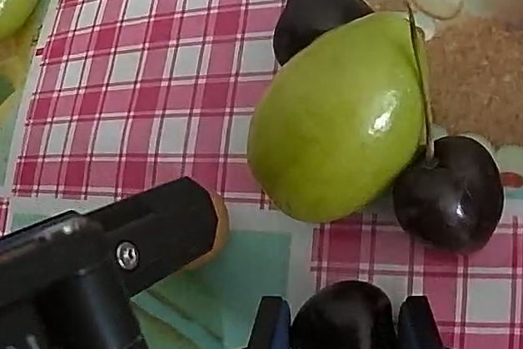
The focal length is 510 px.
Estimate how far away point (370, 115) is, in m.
0.108
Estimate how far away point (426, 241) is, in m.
0.119
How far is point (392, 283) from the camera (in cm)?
13.3
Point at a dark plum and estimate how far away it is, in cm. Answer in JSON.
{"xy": [342, 331], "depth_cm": 11.1}
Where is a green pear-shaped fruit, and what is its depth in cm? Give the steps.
Position in the image: (338, 122)
Endpoints: (260, 183), (416, 66)
Size in pixels = √((416 − 260)² + (183 − 66)²) = 195 px
Real size ≈ 4.4 cm
Depth = focal length × real size / size in pixels = 510 × 4.4 / 195 = 11.5 cm
